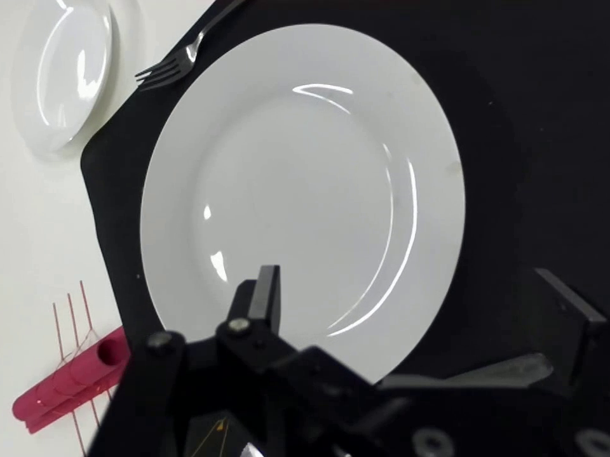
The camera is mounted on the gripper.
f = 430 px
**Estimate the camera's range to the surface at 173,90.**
0.38 m

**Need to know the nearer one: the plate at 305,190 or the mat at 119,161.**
the plate

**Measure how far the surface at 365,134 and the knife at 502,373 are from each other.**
0.15 m

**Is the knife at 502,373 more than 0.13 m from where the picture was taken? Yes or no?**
yes

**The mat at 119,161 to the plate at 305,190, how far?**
0.21 m

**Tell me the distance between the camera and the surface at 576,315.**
0.12 m

